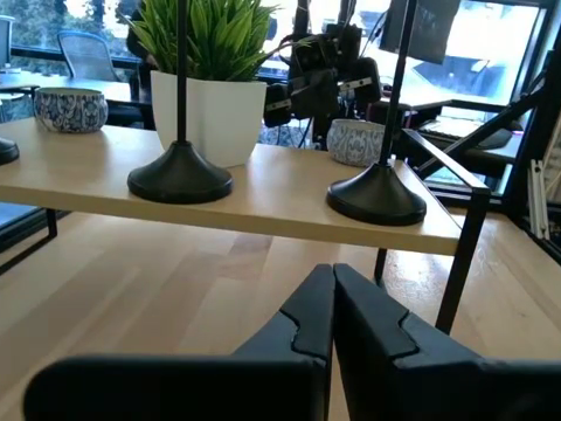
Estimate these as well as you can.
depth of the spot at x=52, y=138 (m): 0.343
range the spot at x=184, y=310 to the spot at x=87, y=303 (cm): 9.1
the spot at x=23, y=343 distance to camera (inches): 12.2
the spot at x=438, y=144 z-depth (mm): 993
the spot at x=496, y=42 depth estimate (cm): 313.1
